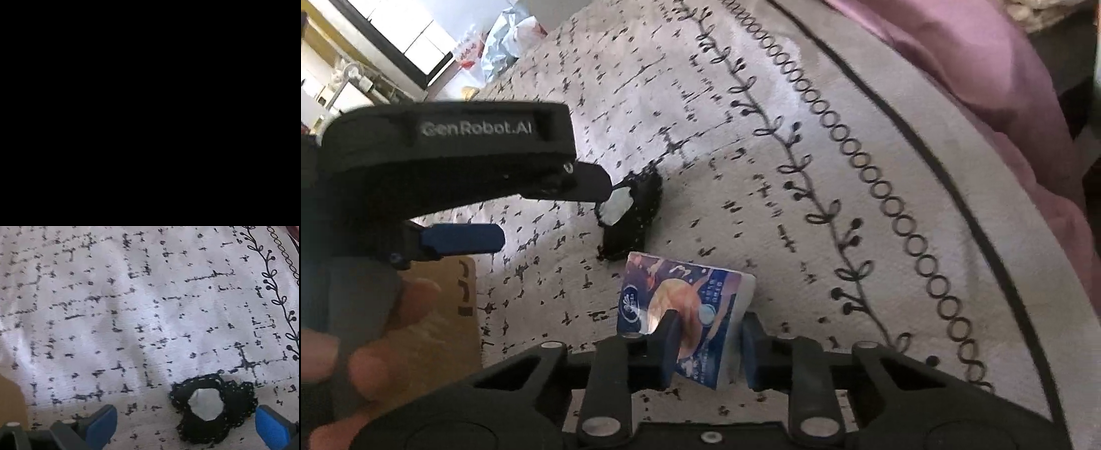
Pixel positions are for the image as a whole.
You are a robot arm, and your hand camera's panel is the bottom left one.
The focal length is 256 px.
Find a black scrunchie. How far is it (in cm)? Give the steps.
Pixel: (214, 409)
Opposite edges: (182, 415), (255, 397)
Size in pixels = √((255 - 182)² + (415 - 397)²) = 75 px
True size ≈ 6.0 cm
Distance from the camera = focal length · true size / size in pixels = 256 · 6.0 / 75 = 20.5 cm
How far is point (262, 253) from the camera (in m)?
0.267
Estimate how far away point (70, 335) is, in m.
0.224
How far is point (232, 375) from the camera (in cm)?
21.9
